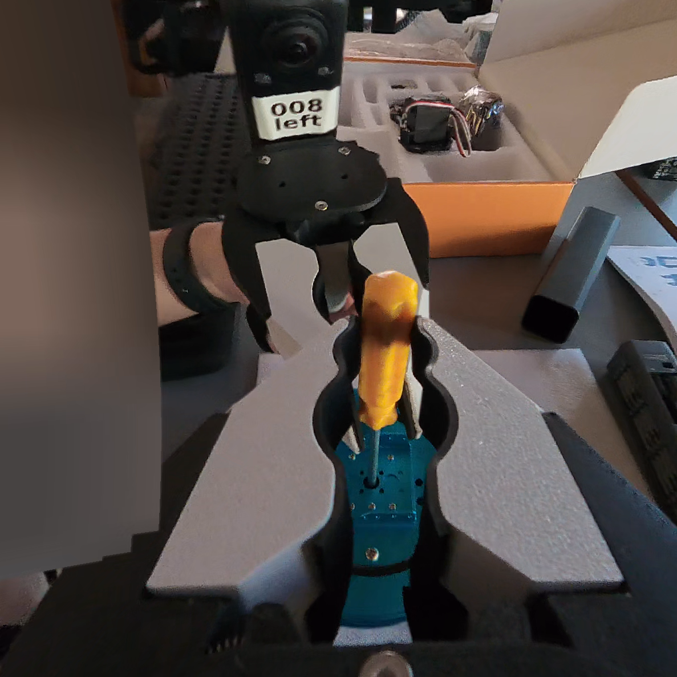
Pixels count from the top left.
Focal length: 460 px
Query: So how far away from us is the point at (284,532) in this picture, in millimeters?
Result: 71 mm
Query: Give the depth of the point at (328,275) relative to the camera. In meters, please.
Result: 0.240 m
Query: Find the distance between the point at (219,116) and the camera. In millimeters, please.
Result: 648 mm
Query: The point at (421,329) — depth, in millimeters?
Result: 123 mm
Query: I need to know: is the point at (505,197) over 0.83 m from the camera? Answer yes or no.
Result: No
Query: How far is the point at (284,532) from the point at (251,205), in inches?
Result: 7.0 in
